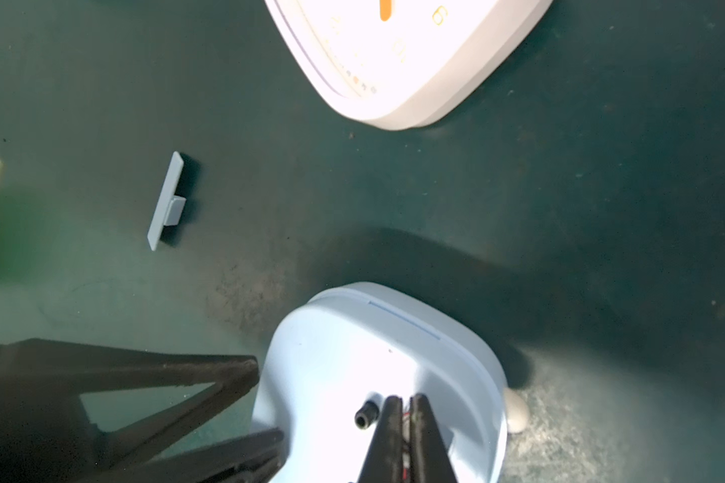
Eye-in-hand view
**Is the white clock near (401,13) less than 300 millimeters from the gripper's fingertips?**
yes

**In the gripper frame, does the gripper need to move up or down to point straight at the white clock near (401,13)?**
up

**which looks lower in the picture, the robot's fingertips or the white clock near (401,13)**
the robot's fingertips

